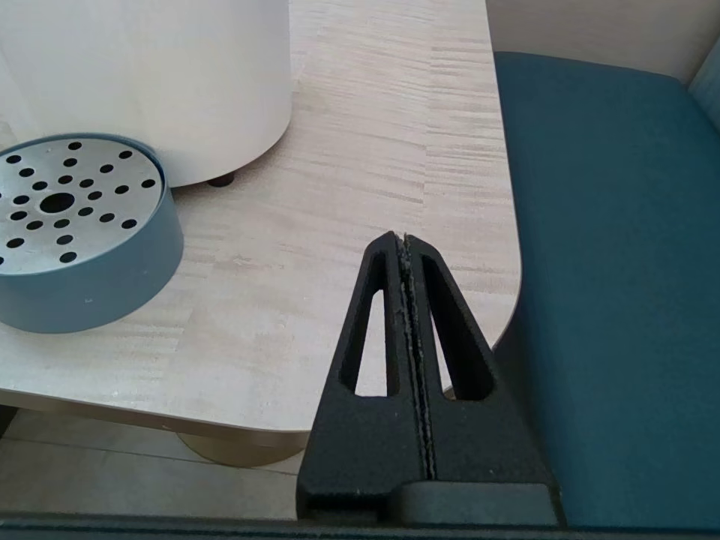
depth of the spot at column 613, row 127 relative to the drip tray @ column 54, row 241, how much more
29.1 inches.
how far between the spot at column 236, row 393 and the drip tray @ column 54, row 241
4.9 inches.
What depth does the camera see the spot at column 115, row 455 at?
38.6 inches.
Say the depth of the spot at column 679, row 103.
42.2 inches.
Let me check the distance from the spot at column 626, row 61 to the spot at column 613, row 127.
15.5 inches.
